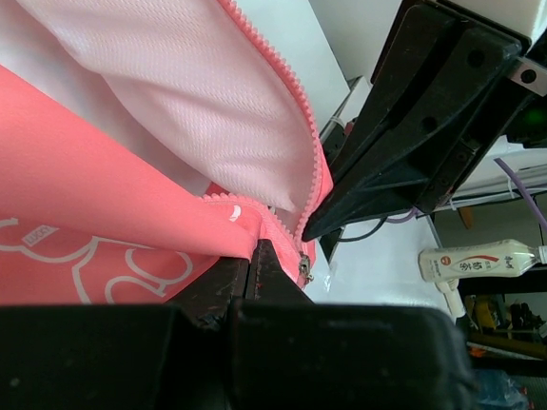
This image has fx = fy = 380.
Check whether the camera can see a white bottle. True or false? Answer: True.
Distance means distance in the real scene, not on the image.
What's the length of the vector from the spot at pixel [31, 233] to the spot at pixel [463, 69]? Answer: My estimate is 20.2 centimeters.
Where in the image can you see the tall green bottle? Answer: I don't see a tall green bottle.
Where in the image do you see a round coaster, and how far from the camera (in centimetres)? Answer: I don't see a round coaster.
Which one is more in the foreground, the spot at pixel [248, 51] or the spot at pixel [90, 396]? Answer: The spot at pixel [90, 396] is closer.
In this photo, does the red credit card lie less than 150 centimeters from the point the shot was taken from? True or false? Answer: I'd need a view that shows the red credit card, and this one doesn't.
